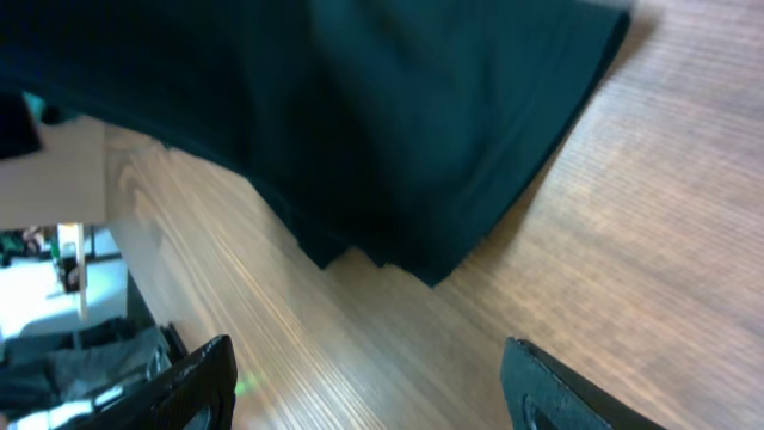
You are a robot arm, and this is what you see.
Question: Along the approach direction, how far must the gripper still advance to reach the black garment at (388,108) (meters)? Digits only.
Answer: 0.154

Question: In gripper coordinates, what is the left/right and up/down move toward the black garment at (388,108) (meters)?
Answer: right 0.005; up 0.035

